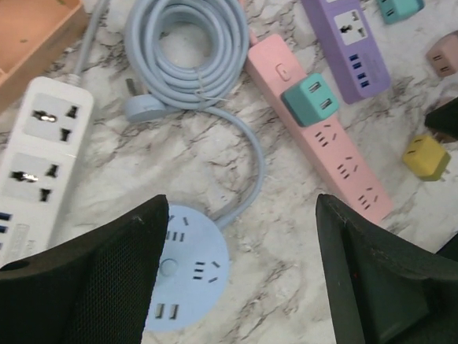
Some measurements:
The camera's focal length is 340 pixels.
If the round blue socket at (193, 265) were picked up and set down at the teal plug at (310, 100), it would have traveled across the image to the right.
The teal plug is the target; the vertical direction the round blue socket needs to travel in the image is up.
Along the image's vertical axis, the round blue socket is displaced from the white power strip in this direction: down.
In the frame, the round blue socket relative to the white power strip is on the right.
